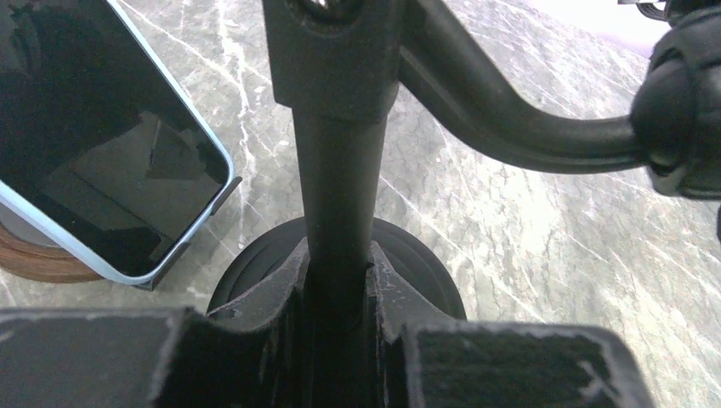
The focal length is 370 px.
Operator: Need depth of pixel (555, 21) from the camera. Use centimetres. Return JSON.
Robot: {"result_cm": 49.6}
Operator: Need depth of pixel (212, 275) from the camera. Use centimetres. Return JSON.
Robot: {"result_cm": 17.4}
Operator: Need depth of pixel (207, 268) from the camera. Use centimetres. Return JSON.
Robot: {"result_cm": 17.6}
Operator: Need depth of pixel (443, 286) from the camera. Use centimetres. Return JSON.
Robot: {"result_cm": 18.5}
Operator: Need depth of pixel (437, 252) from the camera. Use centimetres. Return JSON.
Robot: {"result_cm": 21.4}
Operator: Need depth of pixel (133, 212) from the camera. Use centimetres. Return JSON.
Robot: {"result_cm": 14.5}
